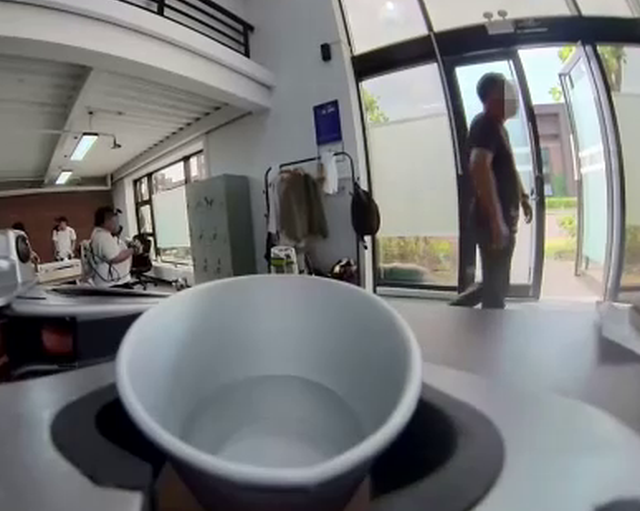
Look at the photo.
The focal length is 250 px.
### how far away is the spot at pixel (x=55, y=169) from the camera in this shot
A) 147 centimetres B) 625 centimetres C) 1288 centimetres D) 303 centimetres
D

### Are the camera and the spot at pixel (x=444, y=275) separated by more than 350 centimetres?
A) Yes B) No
B

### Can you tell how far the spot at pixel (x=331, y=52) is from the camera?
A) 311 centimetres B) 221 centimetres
B

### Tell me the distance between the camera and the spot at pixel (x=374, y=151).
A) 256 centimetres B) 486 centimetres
A

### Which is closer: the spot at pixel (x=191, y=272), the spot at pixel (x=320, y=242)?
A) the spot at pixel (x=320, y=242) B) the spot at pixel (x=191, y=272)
A

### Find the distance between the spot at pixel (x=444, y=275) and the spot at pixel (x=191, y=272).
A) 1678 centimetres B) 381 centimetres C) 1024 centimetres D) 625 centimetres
B

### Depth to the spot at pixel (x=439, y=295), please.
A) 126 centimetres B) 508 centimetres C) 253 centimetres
C

